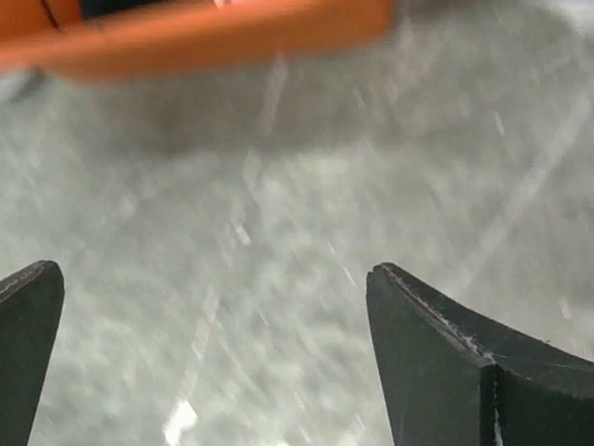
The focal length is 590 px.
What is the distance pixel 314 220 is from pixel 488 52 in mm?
147

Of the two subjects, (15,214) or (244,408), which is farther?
(15,214)

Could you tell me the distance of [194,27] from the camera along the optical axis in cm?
34.2

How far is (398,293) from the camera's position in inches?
4.83

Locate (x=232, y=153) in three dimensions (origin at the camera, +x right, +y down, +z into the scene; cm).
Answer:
(-4.9, -5.2, 44.0)

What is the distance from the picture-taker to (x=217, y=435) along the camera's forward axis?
378mm

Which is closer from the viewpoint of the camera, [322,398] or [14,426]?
[14,426]

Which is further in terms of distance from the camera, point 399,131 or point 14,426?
point 399,131

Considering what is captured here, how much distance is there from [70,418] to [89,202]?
0.582 feet

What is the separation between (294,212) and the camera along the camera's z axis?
39.8 centimetres

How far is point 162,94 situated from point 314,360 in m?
0.264

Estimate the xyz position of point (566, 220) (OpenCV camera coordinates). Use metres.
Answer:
(0.137, -0.002, 0.319)

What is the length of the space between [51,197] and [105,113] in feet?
0.304

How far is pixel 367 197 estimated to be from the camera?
0.376 meters

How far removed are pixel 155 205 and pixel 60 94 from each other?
0.656 ft

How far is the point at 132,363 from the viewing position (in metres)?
0.428

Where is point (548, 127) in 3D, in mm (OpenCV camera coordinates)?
(137, -53, 337)

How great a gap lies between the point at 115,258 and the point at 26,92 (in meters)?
0.259

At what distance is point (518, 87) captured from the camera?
351mm

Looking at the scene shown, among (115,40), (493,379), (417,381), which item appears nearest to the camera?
(493,379)

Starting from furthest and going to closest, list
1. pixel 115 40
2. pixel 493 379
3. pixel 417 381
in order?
pixel 115 40 > pixel 417 381 > pixel 493 379

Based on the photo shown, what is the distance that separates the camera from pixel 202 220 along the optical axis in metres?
0.434

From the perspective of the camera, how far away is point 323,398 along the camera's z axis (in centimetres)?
35.3
